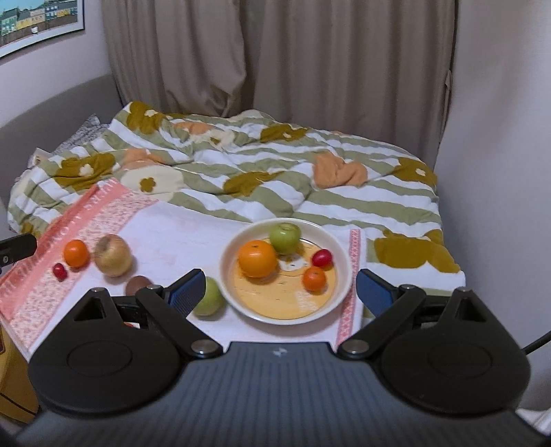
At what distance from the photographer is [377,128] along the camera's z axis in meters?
1.350

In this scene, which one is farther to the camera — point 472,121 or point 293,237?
point 472,121

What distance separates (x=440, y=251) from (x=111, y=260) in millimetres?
685

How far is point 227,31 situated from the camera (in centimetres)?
109.9

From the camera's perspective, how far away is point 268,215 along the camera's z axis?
0.753m

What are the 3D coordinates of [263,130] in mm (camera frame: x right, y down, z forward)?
(-76, -400, 1233)

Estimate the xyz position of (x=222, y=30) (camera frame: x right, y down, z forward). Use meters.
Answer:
(-0.298, -0.962, 1.096)

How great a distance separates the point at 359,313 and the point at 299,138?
102.3 cm

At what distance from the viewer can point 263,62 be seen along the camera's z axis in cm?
125.1

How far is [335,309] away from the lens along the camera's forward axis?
345 millimetres

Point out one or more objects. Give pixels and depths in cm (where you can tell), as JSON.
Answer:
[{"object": "kiwi", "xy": [137, 284]}, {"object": "cherry tomato", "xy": [322, 258], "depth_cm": 39.1}, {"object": "large yellow-brown apple", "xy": [113, 255], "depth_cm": 34.7}, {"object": "small tangerine", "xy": [313, 279], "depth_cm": 35.6}, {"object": "green apple", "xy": [284, 237], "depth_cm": 39.7}, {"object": "pink flowered band", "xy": [69, 275]}]

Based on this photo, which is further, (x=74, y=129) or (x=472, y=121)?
(x=74, y=129)

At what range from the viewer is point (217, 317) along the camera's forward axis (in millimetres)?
335

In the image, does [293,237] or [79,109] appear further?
[79,109]

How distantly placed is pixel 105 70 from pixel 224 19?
3.296ft

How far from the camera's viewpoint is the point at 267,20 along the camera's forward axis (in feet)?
3.539

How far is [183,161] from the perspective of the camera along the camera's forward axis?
3.471 ft

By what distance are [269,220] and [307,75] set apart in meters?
1.145
